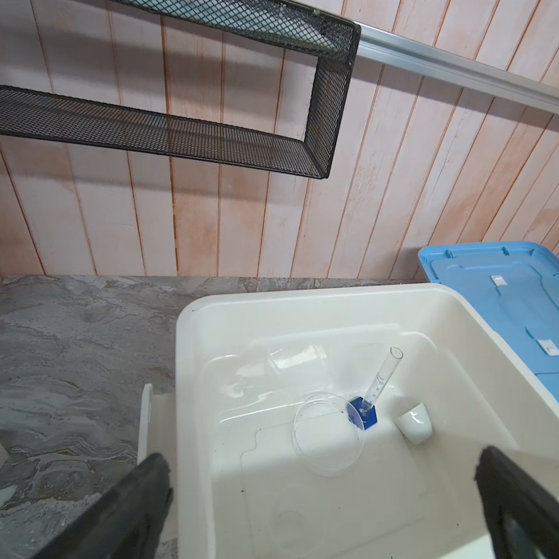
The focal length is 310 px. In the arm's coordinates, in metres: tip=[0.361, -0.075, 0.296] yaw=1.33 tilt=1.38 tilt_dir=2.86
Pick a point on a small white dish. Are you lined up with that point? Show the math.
Small white dish: at (413, 422)
Going straight down, the gripper lands: below the picture
Gap right in the picture ≈ 0.180 m
Gap up in the picture ≈ 0.178 m
Picture right, in the arm's axes = (cos(yaw), sin(yaw)) = (cos(1.33), sin(1.33)) = (0.238, 0.971)
Picture up, in the arm's axes = (-sin(yaw), cos(yaw)) = (-0.971, 0.238)
Move = gap right × picture right + gap up × picture up = 0.180 × (0.238, 0.971) + 0.178 × (-0.971, 0.238) = (-0.130, 0.217) m
Target = tip + move = (0.361, -0.075) + (-0.130, 0.217) = (0.231, 0.142) m
Length of the move = √((-0.130)² + 0.217²) = 0.253 m
Lined up (within 0.02 m)? 0.253 ≥ 0.02, so no
